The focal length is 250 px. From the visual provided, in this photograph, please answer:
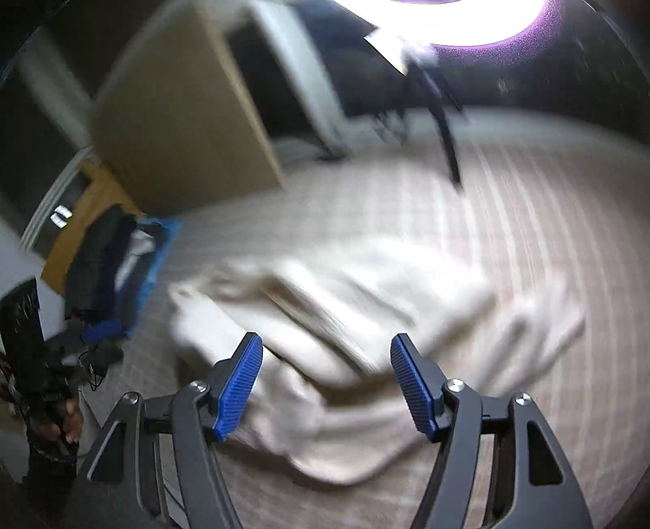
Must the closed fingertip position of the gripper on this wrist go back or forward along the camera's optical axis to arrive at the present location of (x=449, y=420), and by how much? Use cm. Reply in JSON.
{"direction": "back", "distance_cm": 6.8}

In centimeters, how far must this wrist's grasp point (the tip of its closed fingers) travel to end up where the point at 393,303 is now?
12.5

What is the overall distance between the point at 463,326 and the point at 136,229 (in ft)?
2.131

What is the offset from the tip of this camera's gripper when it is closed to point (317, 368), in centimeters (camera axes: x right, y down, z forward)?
(-0.8, 5.5, 9.7)

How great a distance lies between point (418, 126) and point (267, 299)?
41.5 cm

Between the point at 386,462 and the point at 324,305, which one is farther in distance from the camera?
the point at 324,305

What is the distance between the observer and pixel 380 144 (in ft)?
1.362

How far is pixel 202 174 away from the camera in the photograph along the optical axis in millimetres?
469

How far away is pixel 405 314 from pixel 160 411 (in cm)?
21.3

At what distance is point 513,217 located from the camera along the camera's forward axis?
9.88 inches

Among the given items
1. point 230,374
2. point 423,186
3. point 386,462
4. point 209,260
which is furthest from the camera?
point 209,260

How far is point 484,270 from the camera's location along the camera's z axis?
0.778 ft

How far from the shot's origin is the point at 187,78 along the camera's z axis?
29.5 cm

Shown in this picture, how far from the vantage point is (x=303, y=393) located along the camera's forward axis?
0.727ft

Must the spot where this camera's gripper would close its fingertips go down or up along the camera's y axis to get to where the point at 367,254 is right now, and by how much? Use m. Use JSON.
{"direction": "up", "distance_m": 0.057}

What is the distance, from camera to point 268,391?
0.754ft

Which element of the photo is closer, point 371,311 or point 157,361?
point 371,311

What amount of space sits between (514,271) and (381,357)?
18.0 centimetres

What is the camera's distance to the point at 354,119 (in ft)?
1.443

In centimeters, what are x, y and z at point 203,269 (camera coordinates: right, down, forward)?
(-22.2, -0.6, 42.2)

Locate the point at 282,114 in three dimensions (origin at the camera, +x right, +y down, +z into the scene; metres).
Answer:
(-0.089, -0.331, 0.443)

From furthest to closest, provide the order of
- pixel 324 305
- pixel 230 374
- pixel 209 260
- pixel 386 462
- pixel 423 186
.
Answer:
pixel 209 260 > pixel 423 186 > pixel 324 305 > pixel 386 462 > pixel 230 374

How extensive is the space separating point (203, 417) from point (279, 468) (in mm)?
213

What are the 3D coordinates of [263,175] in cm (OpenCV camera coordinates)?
(-11.7, -18.5, 44.5)

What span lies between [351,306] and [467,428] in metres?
0.194

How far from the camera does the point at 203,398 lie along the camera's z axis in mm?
67

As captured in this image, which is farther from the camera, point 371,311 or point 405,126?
point 405,126
